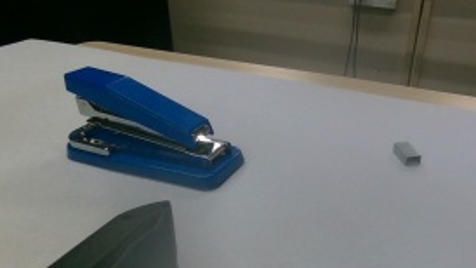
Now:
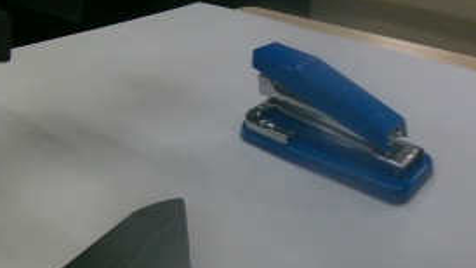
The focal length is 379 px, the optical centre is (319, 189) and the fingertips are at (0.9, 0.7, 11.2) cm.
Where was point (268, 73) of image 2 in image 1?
[83, 94]
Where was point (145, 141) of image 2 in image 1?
out of view
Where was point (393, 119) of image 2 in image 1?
[198, 120]
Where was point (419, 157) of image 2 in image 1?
[227, 149]
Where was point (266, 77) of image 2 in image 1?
[82, 98]
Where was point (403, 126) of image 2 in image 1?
[209, 125]
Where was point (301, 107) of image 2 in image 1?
[119, 121]
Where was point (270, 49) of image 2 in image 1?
[81, 73]
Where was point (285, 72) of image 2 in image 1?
[96, 91]
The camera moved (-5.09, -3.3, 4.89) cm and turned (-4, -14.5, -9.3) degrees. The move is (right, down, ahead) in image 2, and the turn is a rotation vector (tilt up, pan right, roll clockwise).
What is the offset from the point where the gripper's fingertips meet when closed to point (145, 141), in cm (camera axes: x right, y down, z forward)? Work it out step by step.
In image 1: out of view, so can't triangulate
Estimated depth: about 27.0 cm
Right of the camera = (x - centre x) * depth / focal length = (145 - 319) * 27.0 / 379 = -12.4 cm
Down from the camera = (y - centre y) * depth / focal length = (141 - 189) * 27.0 / 379 = -3.4 cm
From the fingertips = (right, down, depth) - fingertips = (-12.4, -3.4, 27.0) - (0.9, 0.7, 11.2) = (-13.3, -4.1, 15.8) cm
Between the fingers? no
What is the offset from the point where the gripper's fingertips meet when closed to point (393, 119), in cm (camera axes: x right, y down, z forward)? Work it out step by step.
In image 1: (198, 120)
Lens distortion: small
Without the rotation = (198, 120) rotated by (4, 14.5, 9.3) degrees = (311, 85)
Parallax in x = 311 - 393 = -82 px
Pixels from centre = 311 - 319 = -8 px
Depth = (focal length * move right - pixels from centre * move ahead) / parallax = (379 * (-5.09) - (-8) * 4.89) / (-82) = (-1929.11 - (-39.12)) / (-82) = -1889.99 / (-82) = 23.0 cm
Right of the camera = (x - centre x) * depth / focal length = (393 - 319) * 23.0 / 379 = 4.5 cm
Down from the camera = (y - centre y) * depth / focal length = (119 - 189) * 23.0 / 379 = -4.2 cm
From the fingertips = (right, down, depth) - fingertips = (4.5, -4.2, 23.0) - (0.9, 0.7, 11.2) = (3.6, -4.9, 11.8) cm
Between the fingers? no
